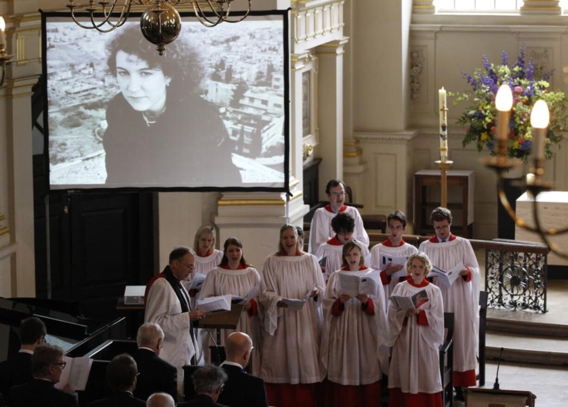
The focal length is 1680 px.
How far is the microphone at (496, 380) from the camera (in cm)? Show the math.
Edge pixels: (500, 347), (496, 389)
Physical size parallel to the image plane ≈ 28.2 cm
Apparent size = √((500 − 496)² + (389 − 347)²) = 42 px
Distance from the camera = focal length × physical size ÷ apparent size = 1680 × 28.2 ÷ 42 = 1128.0 cm
